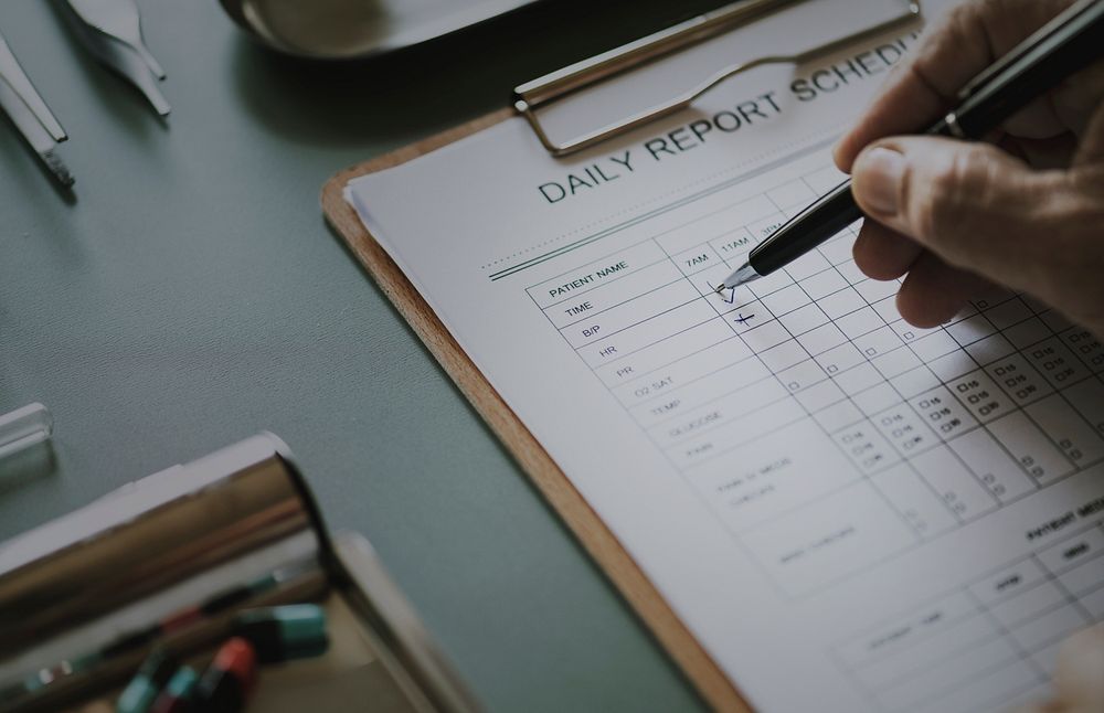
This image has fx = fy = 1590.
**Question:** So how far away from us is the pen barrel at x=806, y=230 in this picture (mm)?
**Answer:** roughly 355 mm

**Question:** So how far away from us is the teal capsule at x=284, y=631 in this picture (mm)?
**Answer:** roughly 300 mm

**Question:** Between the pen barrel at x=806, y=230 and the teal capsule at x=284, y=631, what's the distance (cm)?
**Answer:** roughly 14 cm

